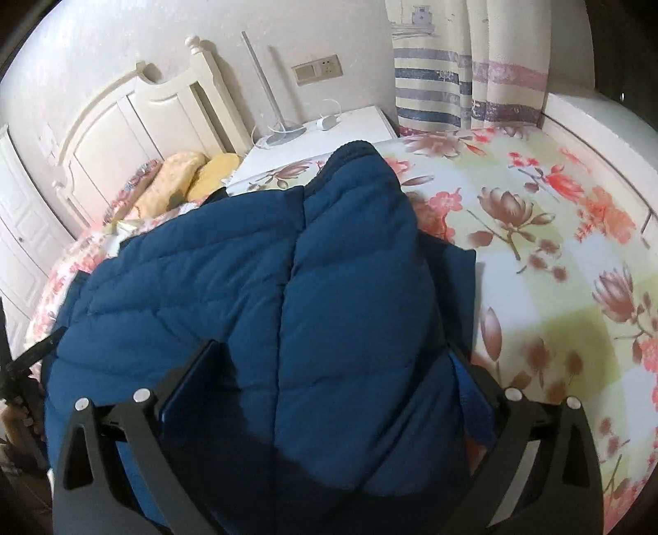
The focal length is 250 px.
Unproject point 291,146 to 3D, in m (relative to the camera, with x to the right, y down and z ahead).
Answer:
(-0.121, -0.405, 0.753)

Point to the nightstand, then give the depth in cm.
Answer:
[313, 140], 73.0 cm

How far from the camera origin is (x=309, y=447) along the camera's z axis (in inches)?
3.22

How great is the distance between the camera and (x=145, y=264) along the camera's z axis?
0.166 m

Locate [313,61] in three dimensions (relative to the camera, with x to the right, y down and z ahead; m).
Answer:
(-0.056, -0.766, 0.699)

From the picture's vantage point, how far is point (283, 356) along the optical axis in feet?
0.351

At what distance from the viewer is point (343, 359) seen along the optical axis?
0.098 m

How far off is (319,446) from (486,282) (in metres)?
0.132

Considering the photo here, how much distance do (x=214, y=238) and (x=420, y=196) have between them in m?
0.169

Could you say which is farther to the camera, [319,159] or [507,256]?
[319,159]

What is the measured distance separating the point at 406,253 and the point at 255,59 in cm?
98.6

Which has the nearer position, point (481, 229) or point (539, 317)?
point (539, 317)

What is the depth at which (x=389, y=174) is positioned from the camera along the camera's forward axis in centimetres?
14.1

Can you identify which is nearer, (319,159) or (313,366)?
(313,366)

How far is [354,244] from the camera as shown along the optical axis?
0.122 meters

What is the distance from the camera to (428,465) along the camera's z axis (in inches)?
2.77

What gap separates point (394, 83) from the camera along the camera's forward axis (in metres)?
0.749

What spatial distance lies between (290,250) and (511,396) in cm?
12.7
